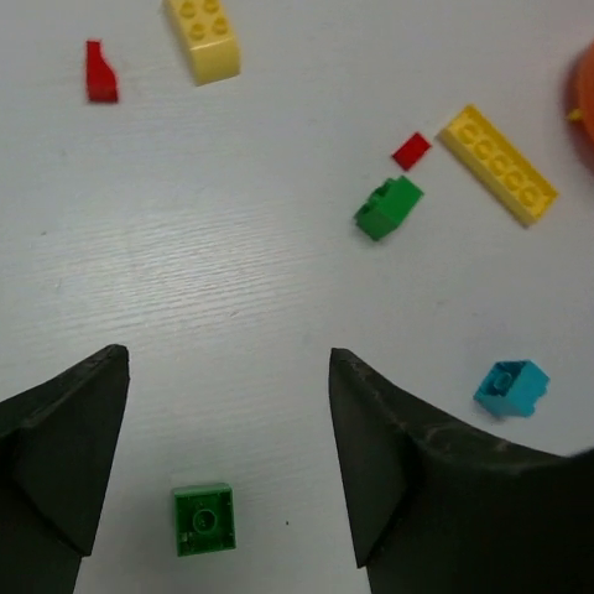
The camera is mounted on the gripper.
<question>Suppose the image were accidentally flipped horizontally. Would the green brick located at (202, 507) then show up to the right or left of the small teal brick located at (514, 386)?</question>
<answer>Right.</answer>
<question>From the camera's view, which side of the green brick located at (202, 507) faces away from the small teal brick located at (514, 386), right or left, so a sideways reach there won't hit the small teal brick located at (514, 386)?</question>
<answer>Left.</answer>
